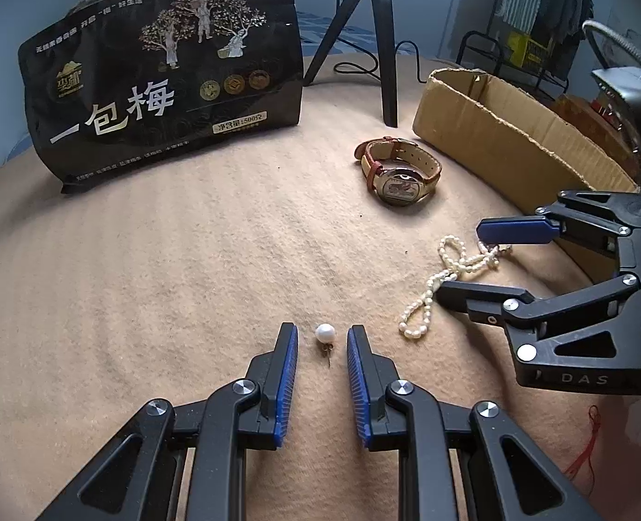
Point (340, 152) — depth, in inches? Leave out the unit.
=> 8.5
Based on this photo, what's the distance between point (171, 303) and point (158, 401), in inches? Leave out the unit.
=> 2.9
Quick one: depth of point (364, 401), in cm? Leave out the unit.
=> 7.4
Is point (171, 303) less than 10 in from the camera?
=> yes
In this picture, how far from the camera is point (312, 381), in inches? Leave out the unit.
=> 4.6
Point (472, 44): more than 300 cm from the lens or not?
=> no
